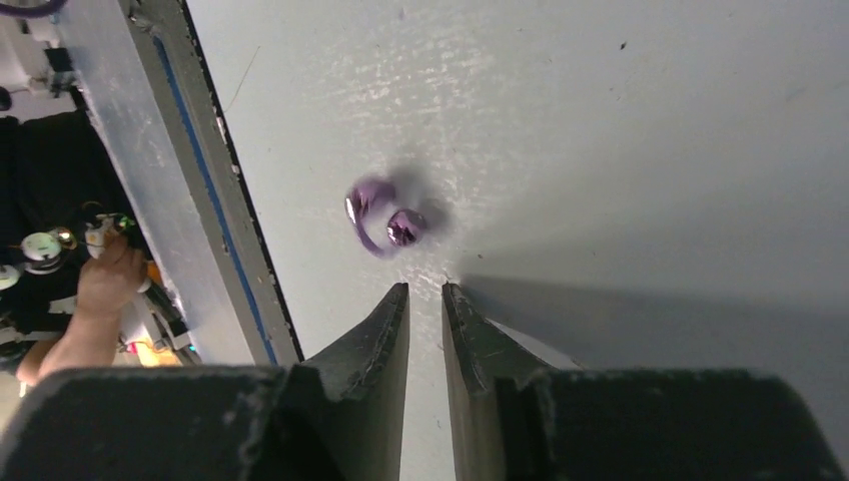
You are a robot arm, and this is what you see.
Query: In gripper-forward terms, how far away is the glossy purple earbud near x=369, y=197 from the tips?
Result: about 3.2 centimetres
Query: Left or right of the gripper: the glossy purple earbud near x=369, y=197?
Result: left
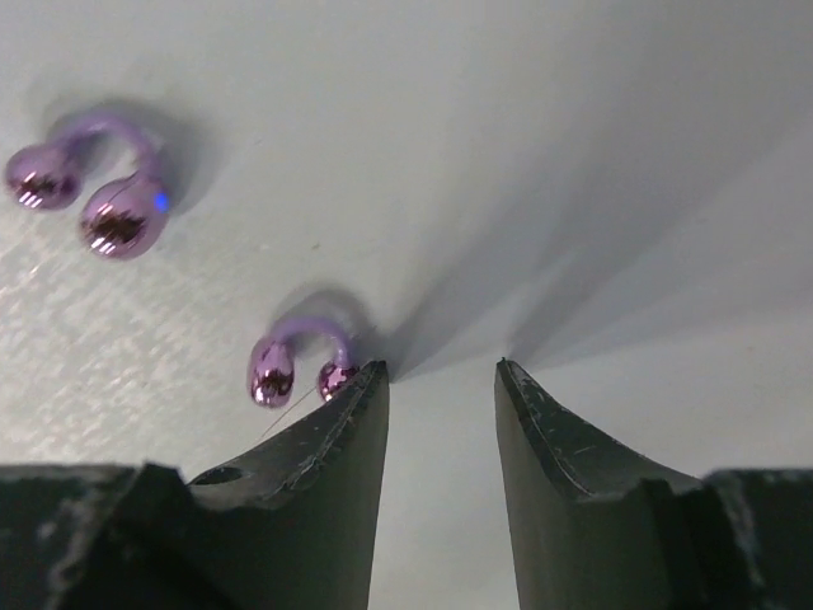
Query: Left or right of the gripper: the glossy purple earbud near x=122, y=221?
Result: left
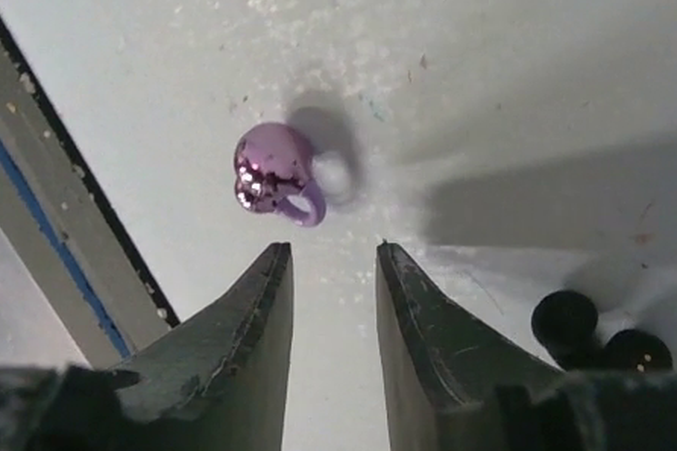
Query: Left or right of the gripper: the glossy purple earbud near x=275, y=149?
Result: left
